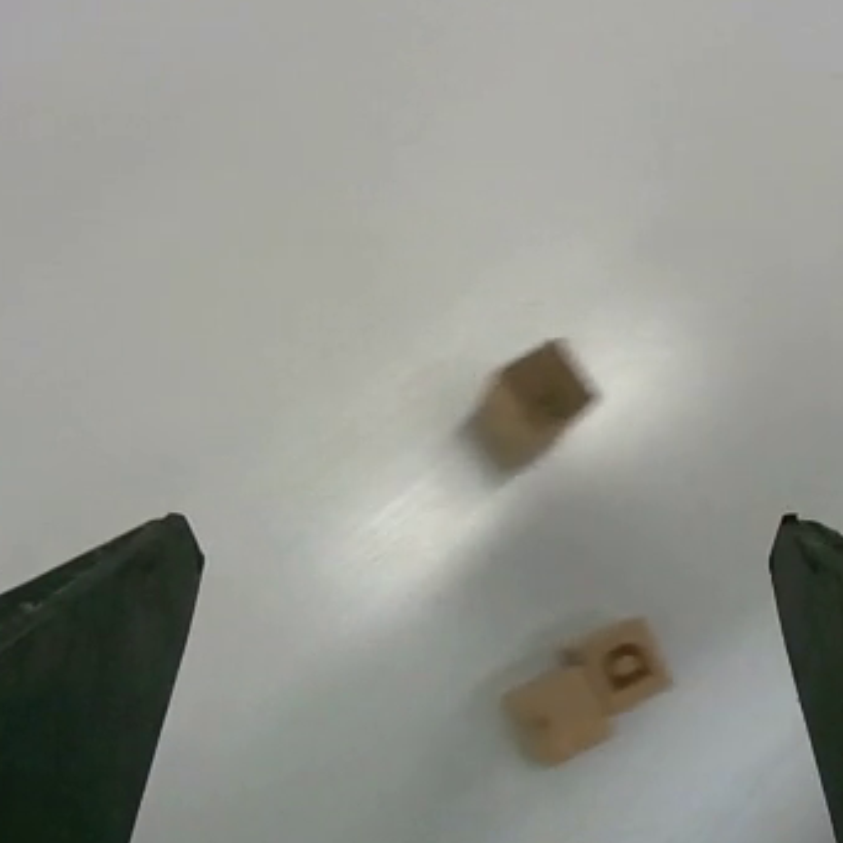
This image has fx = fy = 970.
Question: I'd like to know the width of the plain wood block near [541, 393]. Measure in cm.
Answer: 3.6 centimeters.

